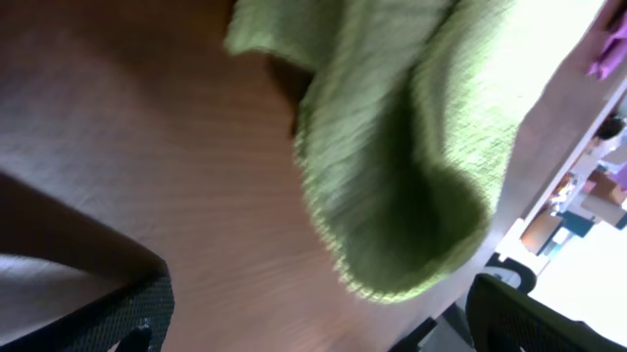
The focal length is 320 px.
**Question:** Assess if point (242, 173) is at a larger distance from the camera than point (278, 33). (Y/N)
**Answer:** Y

**Question:** depth of point (569, 263)
A rough figure will do. Answer in a sentence.
**Answer:** Seen from the camera, point (569, 263) lies at a depth of 2291 mm.

**Question:** Depth reading at point (313, 43)? A rough figure will do. Answer in a sentence.
**Answer:** Point (313, 43) lies at roughly 78 mm from the camera.

**Question:** Can you tell me whether point (336, 317) or point (311, 243) is closer to the camera? Answer in a sentence.
**Answer:** Of point (336, 317) and point (311, 243), the lower depth value goes to point (311, 243).

**Question:** Compute the depth of point (582, 253) in camera coordinates. A rough figure will do. Answer in a sentence.
**Answer:** Looking through the camera, point (582, 253) is about 2261 mm away.

